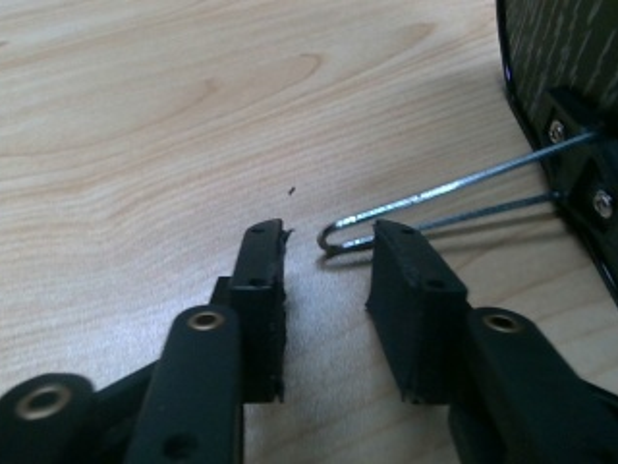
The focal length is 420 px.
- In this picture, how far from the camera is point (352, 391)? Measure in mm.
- about 99 millimeters
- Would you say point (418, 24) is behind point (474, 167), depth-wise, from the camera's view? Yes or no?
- yes
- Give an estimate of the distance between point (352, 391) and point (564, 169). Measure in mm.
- about 70 millimeters
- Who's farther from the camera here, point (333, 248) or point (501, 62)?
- point (501, 62)
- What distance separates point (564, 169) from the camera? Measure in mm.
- about 98 millimeters
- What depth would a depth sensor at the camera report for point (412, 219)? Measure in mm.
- about 124 millimeters
